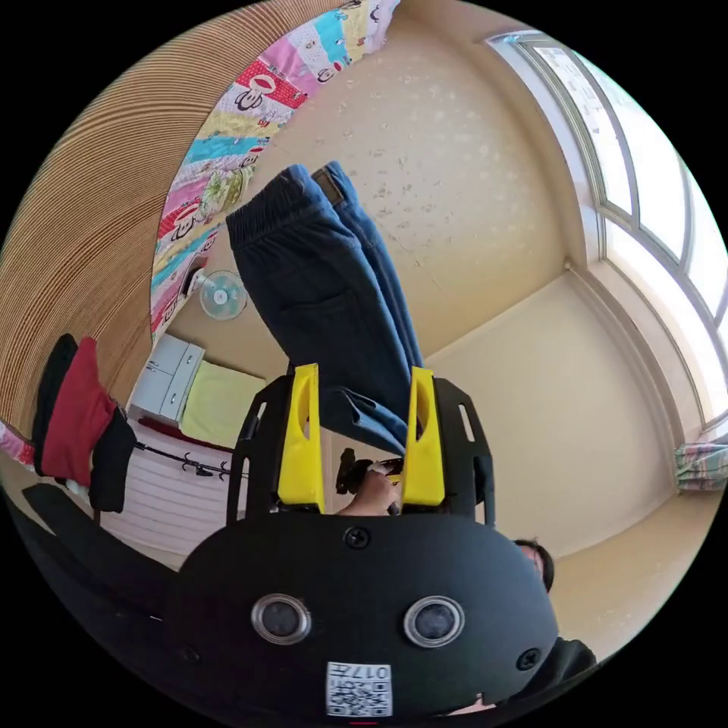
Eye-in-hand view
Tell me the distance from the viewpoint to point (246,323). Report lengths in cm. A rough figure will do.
161 cm
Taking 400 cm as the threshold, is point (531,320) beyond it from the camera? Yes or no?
no
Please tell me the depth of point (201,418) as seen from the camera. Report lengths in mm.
1570 mm
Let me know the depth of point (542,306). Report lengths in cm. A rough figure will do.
145 cm
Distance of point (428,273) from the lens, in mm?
1412 mm
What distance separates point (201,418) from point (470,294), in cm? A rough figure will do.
260 cm
